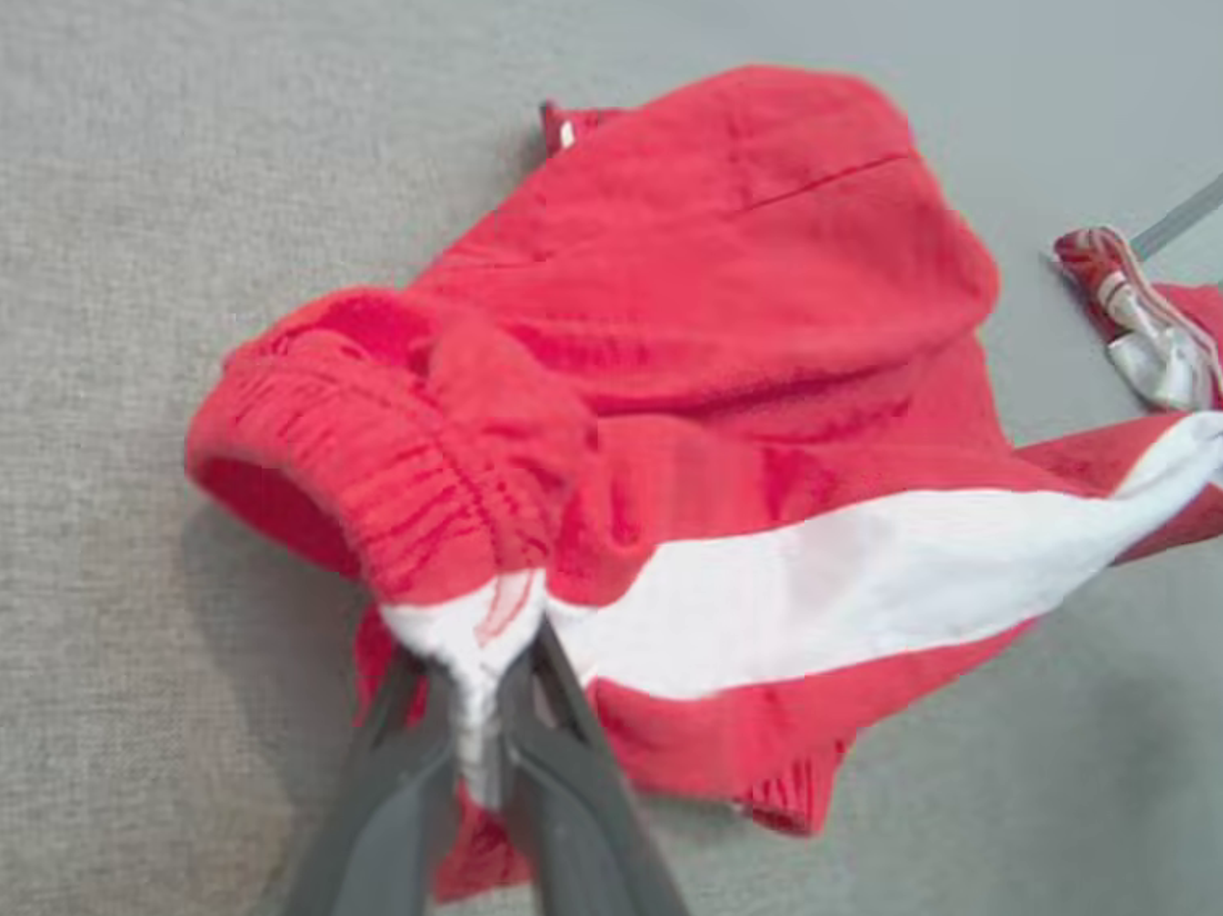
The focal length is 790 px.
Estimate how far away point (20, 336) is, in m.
0.153
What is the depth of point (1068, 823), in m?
0.252
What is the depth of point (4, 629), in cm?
13.2
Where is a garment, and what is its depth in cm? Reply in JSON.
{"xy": [642, 438], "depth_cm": 16.5}
